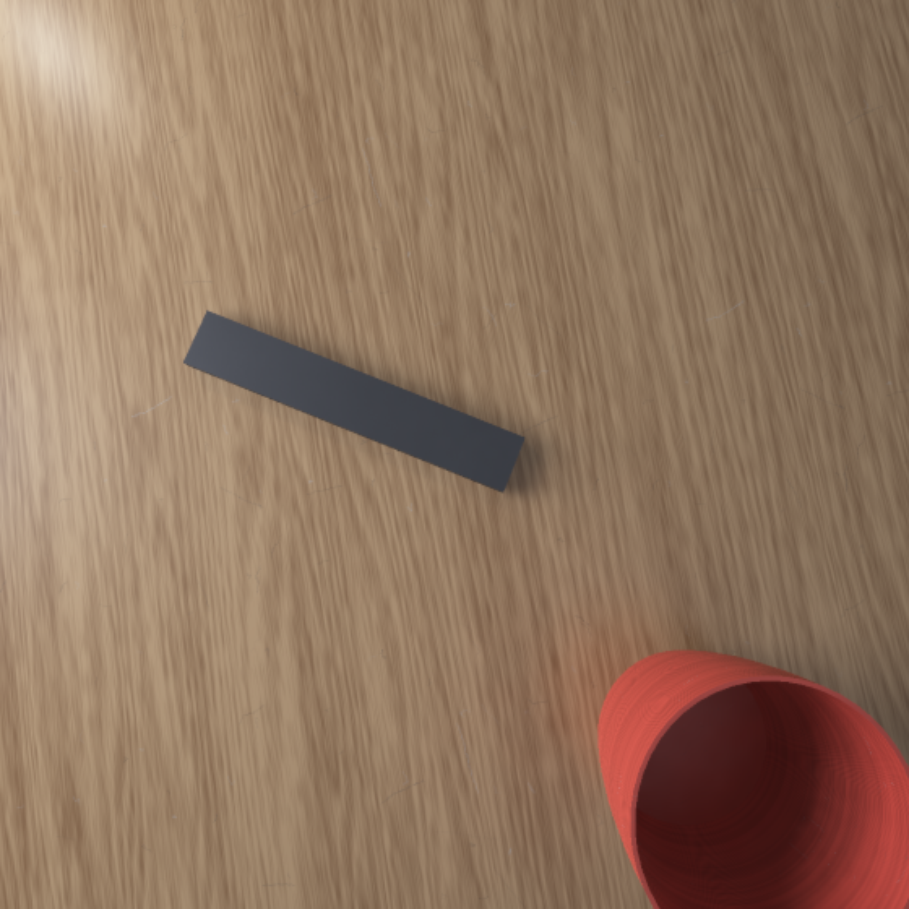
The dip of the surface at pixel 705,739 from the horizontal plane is 0°.
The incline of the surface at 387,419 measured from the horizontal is 0°.
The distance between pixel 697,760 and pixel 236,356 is 11 inches.
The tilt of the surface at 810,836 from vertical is 6°.
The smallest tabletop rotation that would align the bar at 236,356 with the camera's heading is 67°.
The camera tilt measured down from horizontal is 84°.
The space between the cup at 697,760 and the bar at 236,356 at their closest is 4 inches.
